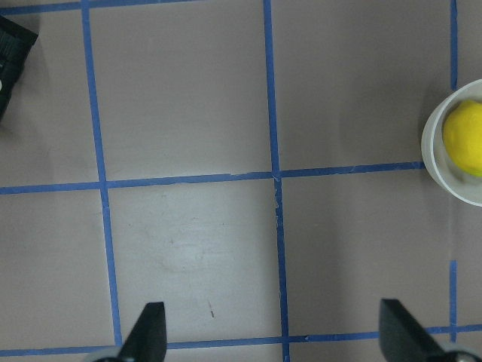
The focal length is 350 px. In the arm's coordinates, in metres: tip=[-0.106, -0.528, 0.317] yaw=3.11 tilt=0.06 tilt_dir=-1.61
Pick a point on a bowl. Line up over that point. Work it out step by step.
Bowl: at (464, 185)
Where the gripper would land: (254, 210)
Gap right in the image ~ 0.286 m
Gap up in the image ~ 0.031 m
Image right, in the arm's axes = (cos(yaw), sin(yaw)) = (cos(3.11), sin(3.11)) = (-1.000, 0.032)
Image up, in the arm's axes = (-sin(yaw), cos(yaw)) = (-0.032, -1.000)
Move = gap right * image right + gap up * image up = 0.286 * (-1.000, 0.032) + 0.031 * (-0.032, -1.000) = (-0.287, -0.022) m
Target = tip + move = (-0.106, -0.528) + (-0.287, -0.022) = (-0.393, -0.550) m
Length of the move = sqrt((-0.287)**2 + (-0.022)**2) = 0.288 m
Lined up to begin with (within 0.02 m)? 0.288 >= 0.02, so no
